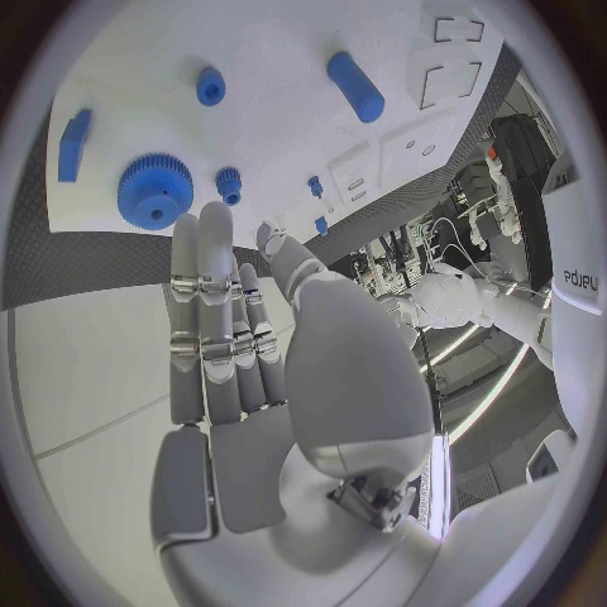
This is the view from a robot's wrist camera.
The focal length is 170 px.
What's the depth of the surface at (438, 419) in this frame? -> ~50.4 centimeters.
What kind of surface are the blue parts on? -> A flat white board
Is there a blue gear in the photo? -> Yes, there is a blue gear with teeth around its edge.
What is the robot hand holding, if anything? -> The robot hand isn't holding anything.
